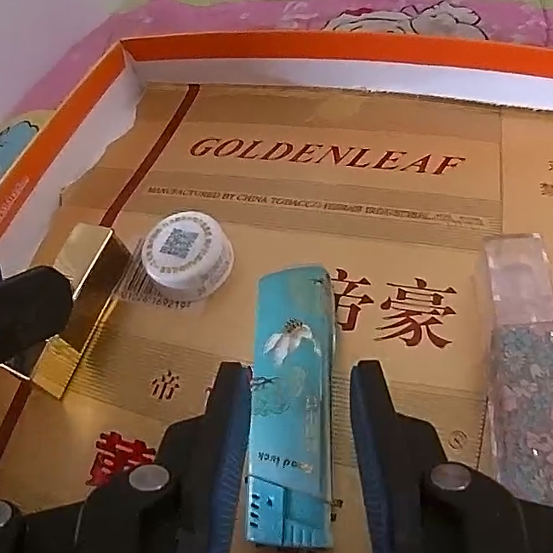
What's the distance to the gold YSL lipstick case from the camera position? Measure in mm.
162 mm
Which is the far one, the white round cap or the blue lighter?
the white round cap
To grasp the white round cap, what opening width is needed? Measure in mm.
29 mm
